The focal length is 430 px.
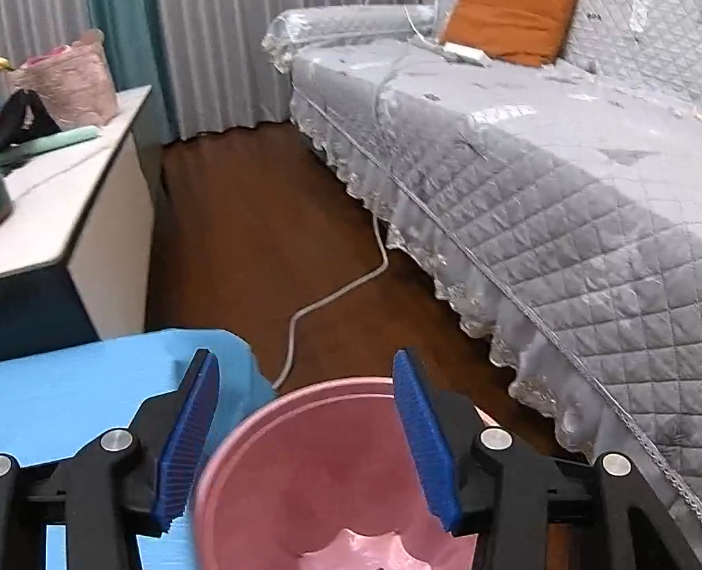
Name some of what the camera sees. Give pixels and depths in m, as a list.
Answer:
- pink bin [278,467]: 0.364 m
- grey quilted sofa [618,216]: 0.377 m

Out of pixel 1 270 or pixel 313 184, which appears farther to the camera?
pixel 313 184

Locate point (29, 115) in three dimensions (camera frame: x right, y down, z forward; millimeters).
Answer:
(-579, -303, 566)

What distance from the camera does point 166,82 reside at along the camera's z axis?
1.801 metres

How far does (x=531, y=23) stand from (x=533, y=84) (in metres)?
0.432

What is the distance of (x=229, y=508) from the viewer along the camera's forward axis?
30.4 cm

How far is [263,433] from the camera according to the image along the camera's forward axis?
344mm

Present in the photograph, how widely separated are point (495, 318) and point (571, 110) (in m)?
0.367

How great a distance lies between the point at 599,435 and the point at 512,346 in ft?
0.677

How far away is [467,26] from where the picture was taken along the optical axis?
3.922 ft

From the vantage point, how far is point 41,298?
0.318 metres

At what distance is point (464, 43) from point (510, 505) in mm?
1446

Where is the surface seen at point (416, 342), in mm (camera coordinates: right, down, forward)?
(128, 111, 818)

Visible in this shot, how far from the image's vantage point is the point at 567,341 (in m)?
0.491

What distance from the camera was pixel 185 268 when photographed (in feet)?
3.463

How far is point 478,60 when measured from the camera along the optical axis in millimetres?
999

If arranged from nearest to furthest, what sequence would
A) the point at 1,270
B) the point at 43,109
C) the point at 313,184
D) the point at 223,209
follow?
the point at 1,270
the point at 43,109
the point at 223,209
the point at 313,184
